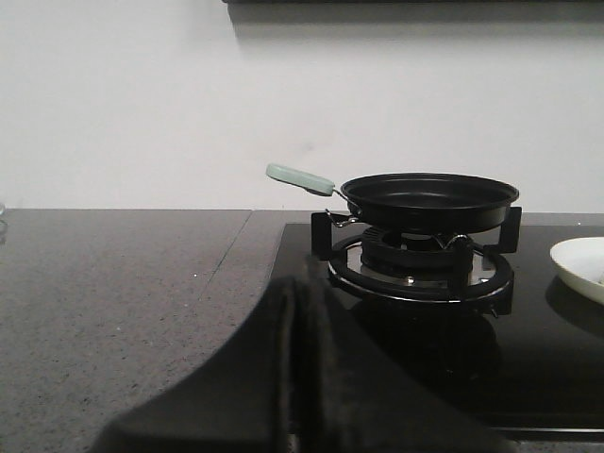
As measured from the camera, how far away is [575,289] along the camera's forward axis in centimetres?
40.6

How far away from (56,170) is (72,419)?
584 millimetres

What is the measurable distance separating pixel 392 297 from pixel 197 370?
0.343 metres

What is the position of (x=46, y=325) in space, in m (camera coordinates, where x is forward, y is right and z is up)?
(0.379, -0.208, -0.097)

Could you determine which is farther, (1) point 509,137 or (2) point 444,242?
(1) point 509,137

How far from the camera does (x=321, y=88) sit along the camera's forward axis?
2.301 ft

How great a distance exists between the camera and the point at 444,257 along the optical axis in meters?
0.413

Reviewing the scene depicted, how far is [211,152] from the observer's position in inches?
28.94

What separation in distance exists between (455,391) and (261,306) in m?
0.226

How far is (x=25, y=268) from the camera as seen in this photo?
506mm

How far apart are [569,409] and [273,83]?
565 millimetres

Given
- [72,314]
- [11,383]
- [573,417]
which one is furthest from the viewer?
[72,314]

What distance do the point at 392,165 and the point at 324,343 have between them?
2.175 ft

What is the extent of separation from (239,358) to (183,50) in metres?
0.687

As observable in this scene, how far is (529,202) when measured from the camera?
0.738 metres

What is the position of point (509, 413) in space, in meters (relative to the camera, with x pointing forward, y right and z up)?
(0.263, 0.116, -0.118)

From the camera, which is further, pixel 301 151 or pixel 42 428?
pixel 301 151

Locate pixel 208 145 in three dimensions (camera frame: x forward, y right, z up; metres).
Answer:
(0.732, -0.150, 0.094)

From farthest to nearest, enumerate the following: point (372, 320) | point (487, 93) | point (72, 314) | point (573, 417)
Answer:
point (487, 93) > point (72, 314) > point (372, 320) > point (573, 417)

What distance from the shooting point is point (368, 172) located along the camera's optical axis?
0.735 m

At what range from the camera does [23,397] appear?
0.938 ft

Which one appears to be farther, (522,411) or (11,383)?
(11,383)

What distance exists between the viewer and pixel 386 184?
528mm
